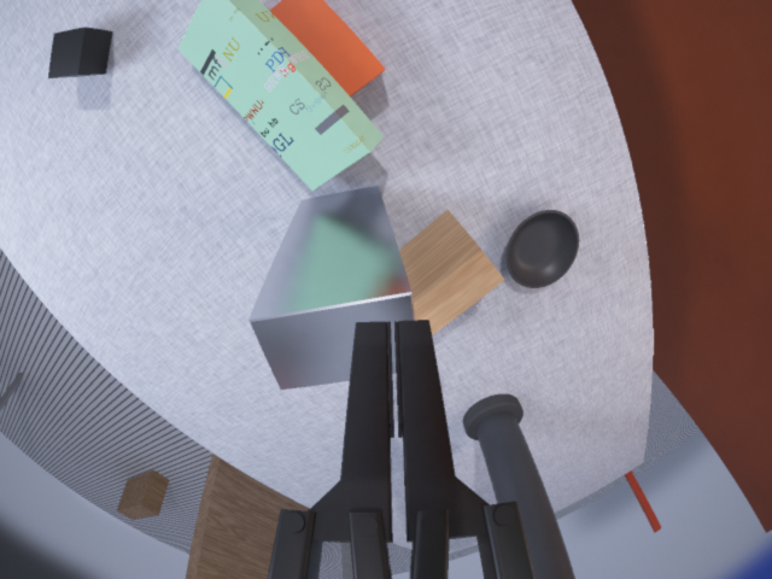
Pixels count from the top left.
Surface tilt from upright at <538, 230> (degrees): 89 degrees
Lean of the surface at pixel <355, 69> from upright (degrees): 90 degrees
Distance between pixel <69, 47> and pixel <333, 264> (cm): 30.8 centimetres
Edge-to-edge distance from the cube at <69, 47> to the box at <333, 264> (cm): 24.0 centimetres
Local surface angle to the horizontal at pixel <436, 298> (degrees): 0 degrees
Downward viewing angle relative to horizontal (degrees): 59 degrees
